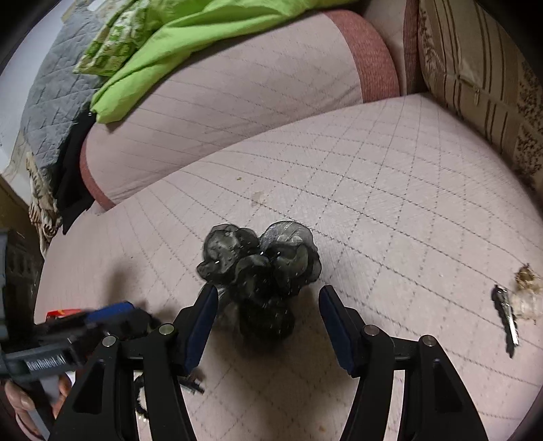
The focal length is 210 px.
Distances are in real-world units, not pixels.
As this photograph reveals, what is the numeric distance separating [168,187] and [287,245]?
0.953 ft

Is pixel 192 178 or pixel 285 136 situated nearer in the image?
pixel 285 136

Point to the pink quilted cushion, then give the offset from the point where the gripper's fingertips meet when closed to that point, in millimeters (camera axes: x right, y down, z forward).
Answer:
(390, 203), offset (112, -64, 38)

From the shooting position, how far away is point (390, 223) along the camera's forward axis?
0.16m

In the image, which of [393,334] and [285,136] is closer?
[393,334]

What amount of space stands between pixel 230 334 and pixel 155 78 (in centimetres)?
41.8

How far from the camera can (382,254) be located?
0.15 meters

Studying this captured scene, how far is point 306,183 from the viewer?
217 mm

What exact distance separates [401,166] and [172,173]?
1.257 feet

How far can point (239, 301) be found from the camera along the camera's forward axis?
0.12 meters

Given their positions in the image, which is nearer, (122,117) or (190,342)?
(190,342)

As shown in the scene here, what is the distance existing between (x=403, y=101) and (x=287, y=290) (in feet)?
1.25

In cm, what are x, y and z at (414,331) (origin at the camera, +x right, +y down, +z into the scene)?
(10.3, 6.9, 10.7)

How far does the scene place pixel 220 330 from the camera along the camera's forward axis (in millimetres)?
163

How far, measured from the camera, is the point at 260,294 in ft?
0.38

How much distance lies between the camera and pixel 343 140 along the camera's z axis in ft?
0.78

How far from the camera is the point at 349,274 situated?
0.492 feet

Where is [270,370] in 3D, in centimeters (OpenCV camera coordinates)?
(0.2, 10.2, 13.2)
